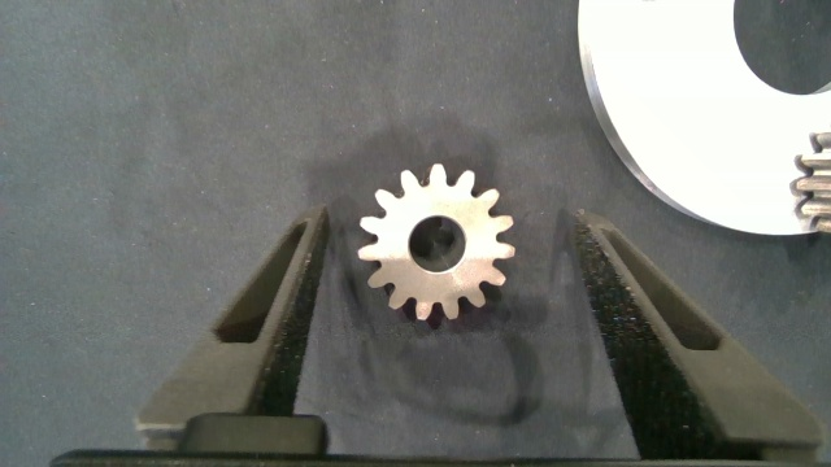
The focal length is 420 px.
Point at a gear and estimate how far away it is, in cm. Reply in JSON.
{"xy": [436, 248], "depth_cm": 13.3}
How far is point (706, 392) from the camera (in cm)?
6.9
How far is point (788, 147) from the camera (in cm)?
13.1
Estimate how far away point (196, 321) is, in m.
0.135
